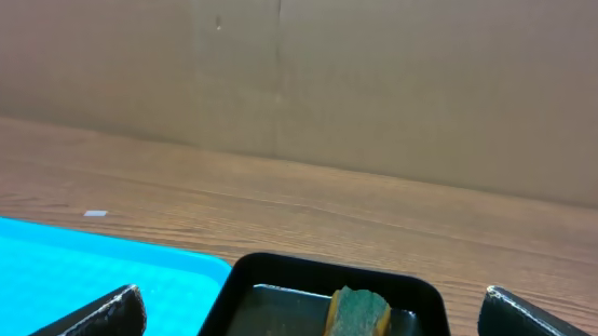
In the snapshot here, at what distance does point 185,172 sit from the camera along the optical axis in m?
0.579

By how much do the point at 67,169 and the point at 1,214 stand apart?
0.445 ft

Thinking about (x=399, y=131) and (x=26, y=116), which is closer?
(x=399, y=131)

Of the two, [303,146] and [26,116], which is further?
[26,116]

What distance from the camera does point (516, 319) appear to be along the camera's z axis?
0.249 ft

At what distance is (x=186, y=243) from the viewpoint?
411mm

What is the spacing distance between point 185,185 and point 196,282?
221 millimetres

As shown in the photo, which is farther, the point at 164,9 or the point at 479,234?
the point at 164,9

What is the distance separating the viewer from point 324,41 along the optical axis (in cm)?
55.3

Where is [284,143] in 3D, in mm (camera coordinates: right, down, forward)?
(-26, -45, 644)

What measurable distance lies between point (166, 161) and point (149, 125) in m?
0.124

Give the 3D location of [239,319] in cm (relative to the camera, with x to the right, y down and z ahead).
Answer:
(-5.3, 13.4, 30.7)

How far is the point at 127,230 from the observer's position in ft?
1.402

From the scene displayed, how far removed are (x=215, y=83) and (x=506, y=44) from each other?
18.35 inches

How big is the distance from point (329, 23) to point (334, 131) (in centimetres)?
17.4

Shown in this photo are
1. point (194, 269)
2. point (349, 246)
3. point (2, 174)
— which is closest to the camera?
point (194, 269)

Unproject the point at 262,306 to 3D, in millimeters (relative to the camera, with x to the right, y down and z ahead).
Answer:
(-33, 128, 322)

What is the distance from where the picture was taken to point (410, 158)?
0.602 metres

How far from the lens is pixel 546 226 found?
50.1 centimetres

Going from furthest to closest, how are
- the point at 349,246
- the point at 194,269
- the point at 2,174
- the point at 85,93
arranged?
the point at 85,93, the point at 2,174, the point at 349,246, the point at 194,269

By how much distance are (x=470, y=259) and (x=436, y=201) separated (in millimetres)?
145

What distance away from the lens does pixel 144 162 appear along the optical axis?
603 millimetres

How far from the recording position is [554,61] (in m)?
0.493
